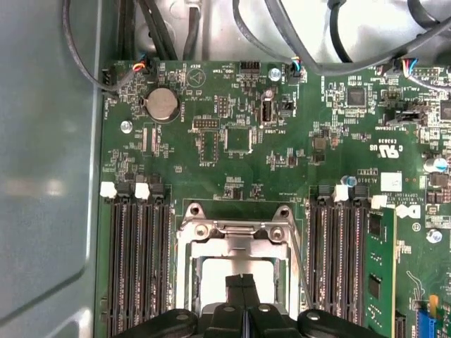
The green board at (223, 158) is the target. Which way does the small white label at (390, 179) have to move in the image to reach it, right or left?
left
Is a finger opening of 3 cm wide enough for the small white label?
Yes.
